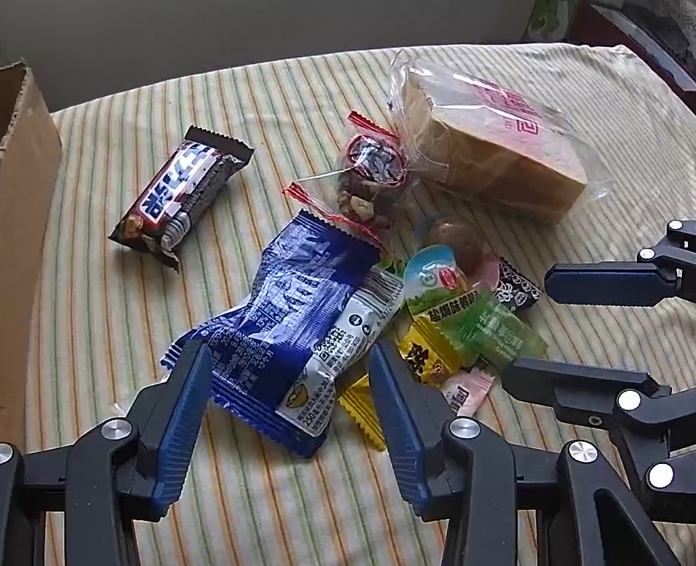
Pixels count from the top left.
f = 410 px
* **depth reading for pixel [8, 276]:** 12.3 centimetres
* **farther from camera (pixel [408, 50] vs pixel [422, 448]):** pixel [408, 50]
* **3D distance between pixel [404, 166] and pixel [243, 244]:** 8.3 centimetres
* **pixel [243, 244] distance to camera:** 18.3 centimetres
